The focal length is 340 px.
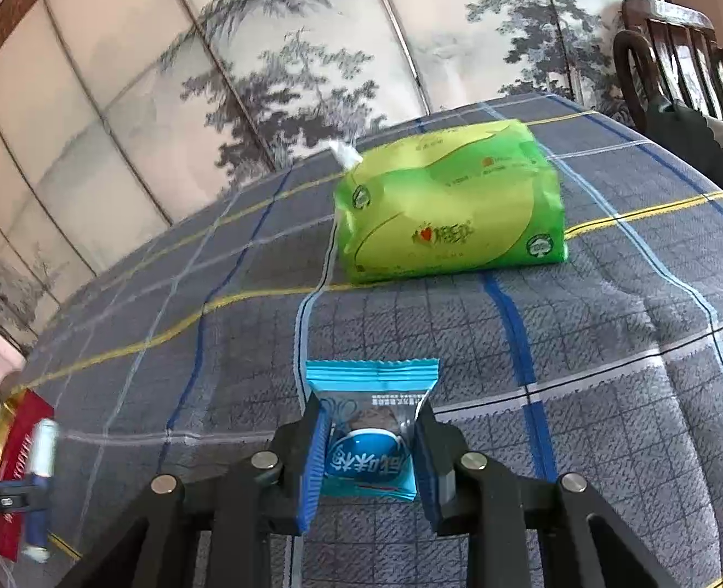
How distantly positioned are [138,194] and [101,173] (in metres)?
0.187

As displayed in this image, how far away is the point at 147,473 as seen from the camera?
160 millimetres

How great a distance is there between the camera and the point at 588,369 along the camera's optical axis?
112 mm

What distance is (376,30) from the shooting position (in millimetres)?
724

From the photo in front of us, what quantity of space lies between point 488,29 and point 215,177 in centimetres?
96.3

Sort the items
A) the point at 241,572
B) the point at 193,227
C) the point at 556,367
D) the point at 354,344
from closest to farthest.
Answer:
1. the point at 241,572
2. the point at 556,367
3. the point at 354,344
4. the point at 193,227

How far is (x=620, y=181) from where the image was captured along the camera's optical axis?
0.193 meters

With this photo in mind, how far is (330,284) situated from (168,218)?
1.139 metres

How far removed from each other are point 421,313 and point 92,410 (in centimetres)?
32.6

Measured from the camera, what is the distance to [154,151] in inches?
35.21

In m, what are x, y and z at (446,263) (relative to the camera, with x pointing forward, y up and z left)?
(0.176, 0.017, -0.046)

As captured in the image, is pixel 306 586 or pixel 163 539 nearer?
pixel 163 539

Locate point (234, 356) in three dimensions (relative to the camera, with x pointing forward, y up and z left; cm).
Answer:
(19.8, -3.8, 8.0)

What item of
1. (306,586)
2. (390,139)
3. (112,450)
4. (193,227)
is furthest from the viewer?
(193,227)

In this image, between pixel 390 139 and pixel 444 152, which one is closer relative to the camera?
pixel 444 152

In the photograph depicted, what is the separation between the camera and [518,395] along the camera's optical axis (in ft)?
0.397

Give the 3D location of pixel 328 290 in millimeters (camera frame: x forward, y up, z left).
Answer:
(205, 2, 20)

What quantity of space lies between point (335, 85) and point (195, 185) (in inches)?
21.99

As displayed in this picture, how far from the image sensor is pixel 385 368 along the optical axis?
10.6 cm

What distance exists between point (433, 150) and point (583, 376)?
13.8cm

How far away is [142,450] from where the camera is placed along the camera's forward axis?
17.6cm

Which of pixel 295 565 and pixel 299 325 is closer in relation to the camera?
pixel 295 565

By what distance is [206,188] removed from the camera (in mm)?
1004
